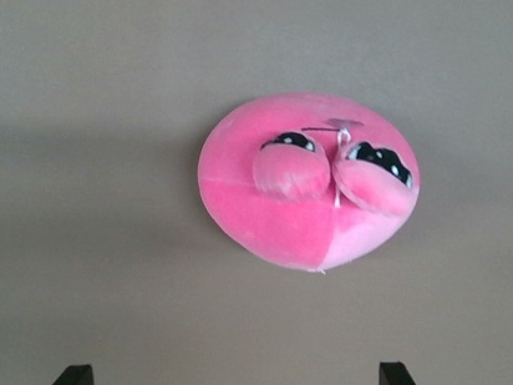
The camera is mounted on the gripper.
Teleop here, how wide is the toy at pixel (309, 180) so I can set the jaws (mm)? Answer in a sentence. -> Edge to edge, the toy at pixel (309, 180) spans 161 millimetres.
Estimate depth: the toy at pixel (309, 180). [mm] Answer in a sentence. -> The toy at pixel (309, 180) sits 288 millimetres from the camera.
